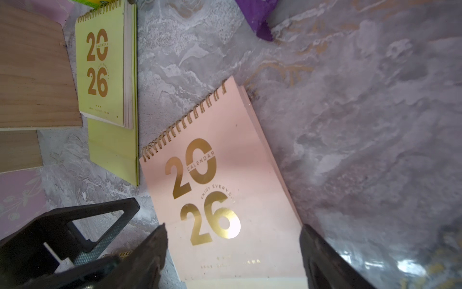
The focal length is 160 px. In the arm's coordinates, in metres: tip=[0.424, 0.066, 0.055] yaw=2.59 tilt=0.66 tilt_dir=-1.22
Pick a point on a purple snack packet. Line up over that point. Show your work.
Purple snack packet: pixel (255, 9)
Where the gripper would land: (250, 214)
Offset right in the image: about 0.006 m
Offset up in the image: about 0.124 m
Image right, in the arm's axes = (cos(yaw), sin(yaw)) = (cos(2.59), sin(2.59)) = (-0.852, 0.524)
Image up, in the arm's axes = (-sin(yaw), cos(yaw)) = (-0.524, -0.852)
Move = offset right * image right + offset up * image up = 0.006 * (-0.852, 0.524) + 0.124 * (-0.524, -0.852) = (-0.070, -0.103) m
Goal = tip + move = (0.424, 0.066) + (-0.070, -0.103) = (0.354, -0.037) m
Length of the move = sqrt((-0.070)^2 + (-0.103)^2) = 0.125 m
Lined up to begin with (within 0.02 m)? 0.125 >= 0.02, so no
